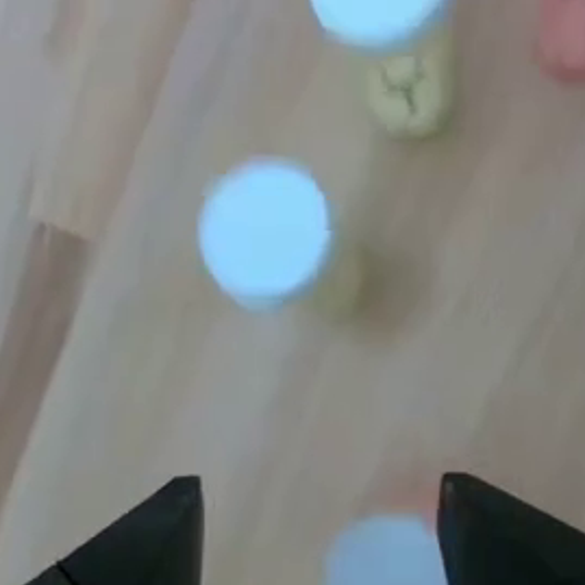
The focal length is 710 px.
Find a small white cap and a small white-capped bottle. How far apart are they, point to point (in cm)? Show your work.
Small white cap: pixel (264, 216), depth ≈ 13.7 cm
Small white-capped bottle: pixel (394, 53), depth ≈ 13.7 cm
Gap across the image ≈ 4.1 cm
Depth gap = 13.7 - 13.7 = 0.0 cm
Distance = √(gap across the image² + depth gap²) = √(4.1² + 0.0²) = 4.1 cm
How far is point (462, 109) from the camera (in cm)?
19.5
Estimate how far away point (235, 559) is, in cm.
22.1
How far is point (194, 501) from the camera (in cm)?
9.8
